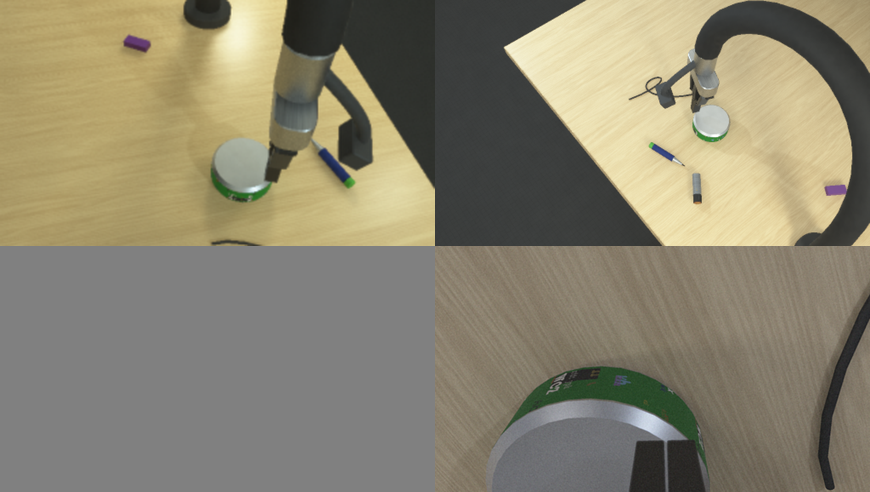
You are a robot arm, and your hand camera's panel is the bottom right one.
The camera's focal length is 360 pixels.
Should the end effector go left or right so it's aligned with the can? left
How far ahead of your fingertips is the can, counting only the way the gripper faces? Write numbers in words. two centimetres
